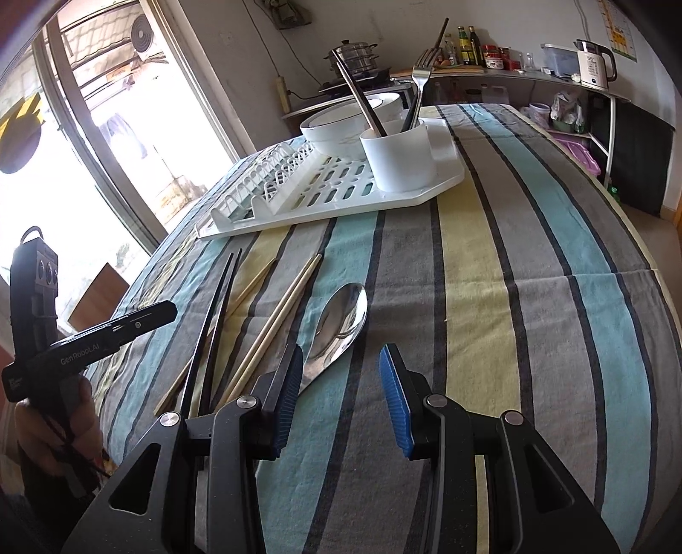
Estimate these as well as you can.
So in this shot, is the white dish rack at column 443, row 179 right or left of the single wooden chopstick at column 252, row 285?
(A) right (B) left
A
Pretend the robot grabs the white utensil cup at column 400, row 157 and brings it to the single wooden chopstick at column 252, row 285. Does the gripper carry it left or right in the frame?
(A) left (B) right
A
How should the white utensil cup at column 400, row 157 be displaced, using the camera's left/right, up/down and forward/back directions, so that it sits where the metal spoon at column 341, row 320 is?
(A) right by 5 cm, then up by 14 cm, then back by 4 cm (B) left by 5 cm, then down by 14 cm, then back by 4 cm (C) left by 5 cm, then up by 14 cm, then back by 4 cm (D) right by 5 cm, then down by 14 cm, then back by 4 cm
B
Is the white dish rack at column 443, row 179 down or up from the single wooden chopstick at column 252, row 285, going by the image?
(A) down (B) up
B
